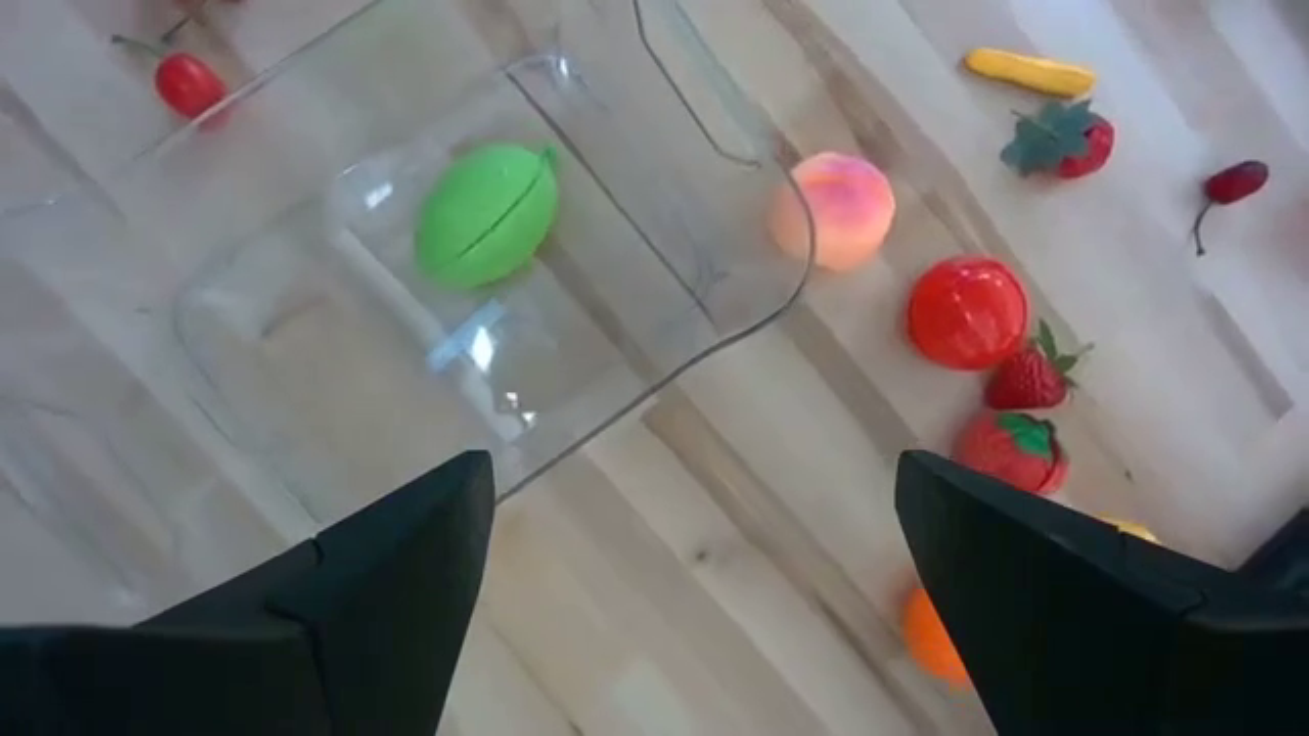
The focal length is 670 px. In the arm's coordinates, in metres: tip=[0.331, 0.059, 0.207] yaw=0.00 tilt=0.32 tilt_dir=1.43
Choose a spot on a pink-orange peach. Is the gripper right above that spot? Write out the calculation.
Pink-orange peach: pixel (837, 205)
Where the gripper would land: (652, 385)
Offset right in the picture: about 0.079 m
Offset up in the picture: about 0.080 m
Picture right, in the arm's axes = (cos(yaw), sin(yaw)) = (cos(0.00), sin(0.00)) = (1.000, 0.000)
Picture up, in the arm's axes = (-sin(yaw), cos(yaw)) = (0.000, 1.000)
Move = offset right * picture right + offset up * picture up = 0.079 * (1.000, 0.000) + 0.080 * (0.000, 1.000) = (0.079, 0.080) m
Target = tip + move = (0.331, 0.059) + (0.079, 0.080) = (0.410, 0.139) m
Distance to move = sqrt(0.079^2 + 0.080^2) = 0.112 m
Lined up (within 0.02 m)? 0.112 >= 0.02, so no
